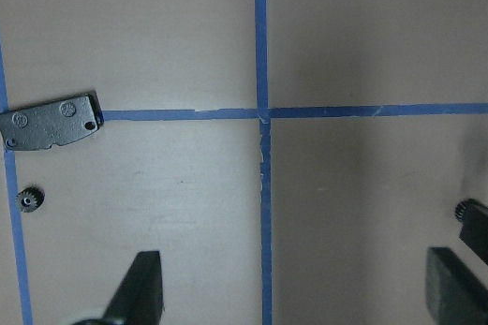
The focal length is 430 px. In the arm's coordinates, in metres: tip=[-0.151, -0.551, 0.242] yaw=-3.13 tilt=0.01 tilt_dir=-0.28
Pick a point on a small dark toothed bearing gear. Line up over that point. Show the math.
Small dark toothed bearing gear: pixel (31, 198)
Spot straight below the gripper: (274, 135)
Offset right in the image ≈ -0.227 m
Offset up in the image ≈ -0.053 m
Image right, in the arm's axes = (cos(yaw), sin(yaw)) = (cos(-3.13), sin(-3.13)) = (-1.000, -0.012)
Image up, in the arm's axes = (-sin(yaw), cos(yaw)) = (0.012, -1.000)
Move = offset right × image right + offset up × image up = -0.227 × (-1.000, -0.012) + (-0.053) × (0.012, -1.000) = (0.226, 0.056) m
Goal = tip + move = (-0.151, -0.551) + (0.226, 0.056) = (0.075, -0.495) m
Distance to move = √(0.226² + 0.056²) = 0.233 m
Lined up to begin with (within 0.02 m)? 0.233 ≥ 0.02, so no
